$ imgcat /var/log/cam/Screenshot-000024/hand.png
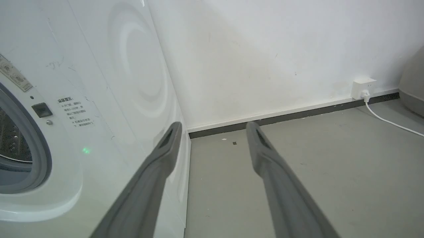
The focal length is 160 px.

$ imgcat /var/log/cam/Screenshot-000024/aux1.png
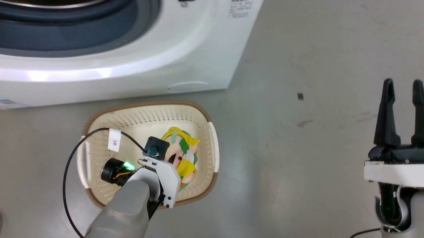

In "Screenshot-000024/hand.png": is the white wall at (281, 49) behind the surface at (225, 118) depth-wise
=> No
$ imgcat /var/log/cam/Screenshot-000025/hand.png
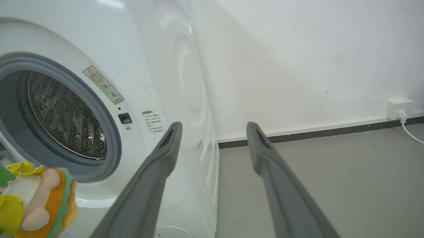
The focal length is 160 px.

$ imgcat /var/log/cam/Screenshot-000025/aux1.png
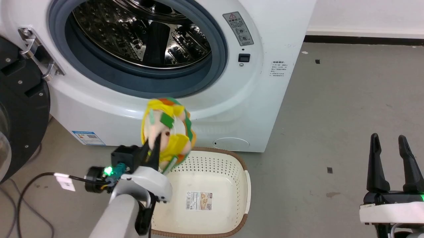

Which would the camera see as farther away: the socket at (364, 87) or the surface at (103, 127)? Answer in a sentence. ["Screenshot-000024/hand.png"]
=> It's the socket at (364, 87).
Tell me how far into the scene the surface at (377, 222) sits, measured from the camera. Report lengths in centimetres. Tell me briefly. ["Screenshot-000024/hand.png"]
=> 41.9 centimetres from the camera.
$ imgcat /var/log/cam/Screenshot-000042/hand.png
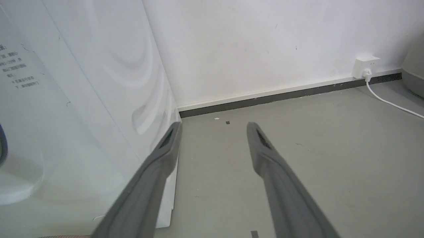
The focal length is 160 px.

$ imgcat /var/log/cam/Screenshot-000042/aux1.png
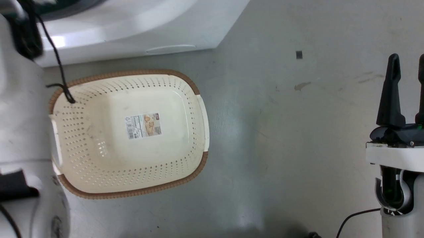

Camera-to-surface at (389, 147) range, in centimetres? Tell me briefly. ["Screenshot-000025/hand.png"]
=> Around 69.3 centimetres.
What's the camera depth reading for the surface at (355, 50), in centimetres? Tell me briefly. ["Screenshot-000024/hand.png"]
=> Somewhere near 71.0 centimetres.
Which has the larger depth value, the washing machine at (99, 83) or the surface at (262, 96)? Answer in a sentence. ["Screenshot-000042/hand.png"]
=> The surface at (262, 96) lies farther out.
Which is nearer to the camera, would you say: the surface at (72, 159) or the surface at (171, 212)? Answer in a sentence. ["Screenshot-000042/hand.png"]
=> The closer one is the surface at (72, 159).
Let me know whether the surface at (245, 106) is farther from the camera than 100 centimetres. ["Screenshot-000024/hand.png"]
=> No
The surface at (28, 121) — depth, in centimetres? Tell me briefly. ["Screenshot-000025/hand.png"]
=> 44.2 centimetres from the camera.
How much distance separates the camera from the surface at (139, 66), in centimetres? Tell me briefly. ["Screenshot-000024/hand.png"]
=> Around 39.6 centimetres.
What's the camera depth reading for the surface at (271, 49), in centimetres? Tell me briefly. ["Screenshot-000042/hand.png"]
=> Around 67.3 centimetres.
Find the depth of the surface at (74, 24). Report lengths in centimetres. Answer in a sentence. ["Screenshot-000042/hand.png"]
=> It's roughly 21.6 centimetres from the lens.
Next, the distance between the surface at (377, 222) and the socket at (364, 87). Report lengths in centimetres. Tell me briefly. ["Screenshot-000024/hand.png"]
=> Best guess: 62.1 centimetres.
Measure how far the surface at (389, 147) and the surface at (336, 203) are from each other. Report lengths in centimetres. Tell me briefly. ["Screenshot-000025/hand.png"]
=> Estimated: 43.0 centimetres.
